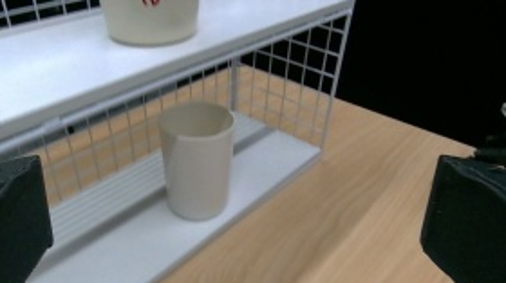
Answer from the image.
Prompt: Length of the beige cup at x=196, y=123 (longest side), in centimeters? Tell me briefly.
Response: The estimate for the length of the beige cup at x=196, y=123 is 11.6 cm.

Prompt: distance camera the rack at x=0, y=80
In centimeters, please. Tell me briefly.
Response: From the lens, the rack at x=0, y=80 is about 23.7 cm away.

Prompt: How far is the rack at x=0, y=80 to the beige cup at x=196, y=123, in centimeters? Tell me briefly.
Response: Between the rack at x=0, y=80 and the beige cup at x=196, y=123, the distance is 19.7 cm.

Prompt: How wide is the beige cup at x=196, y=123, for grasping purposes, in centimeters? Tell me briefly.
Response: Side to side, the width of the beige cup at x=196, y=123 is about 6.2 cm.

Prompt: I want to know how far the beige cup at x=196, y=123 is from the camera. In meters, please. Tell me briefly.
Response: In camera coordinates, the beige cup at x=196, y=123 has a depth of 0.399 m.

